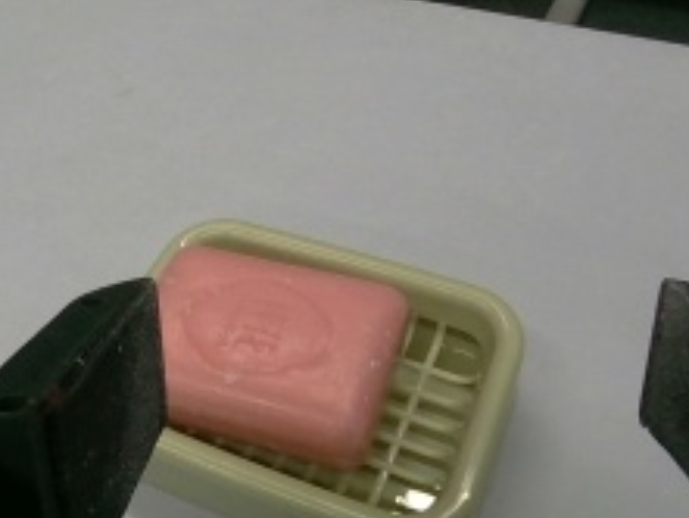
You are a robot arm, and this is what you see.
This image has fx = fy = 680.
What distance is the point at 201,20 from the camera at in inches? ~15.0 in.
What's nearer the camera in this picture, the point at 625,382 or the cream soap dish at 469,510? The cream soap dish at 469,510.
Work out which of the point at 201,244 and the point at 288,488 is closer to the camera. The point at 288,488.
How much distance separates the camera from the point at 88,145 in inches? ~12.6 in.
So how far is the cream soap dish at 469,510 from the point at 288,488 in inches? ~1.8 in.
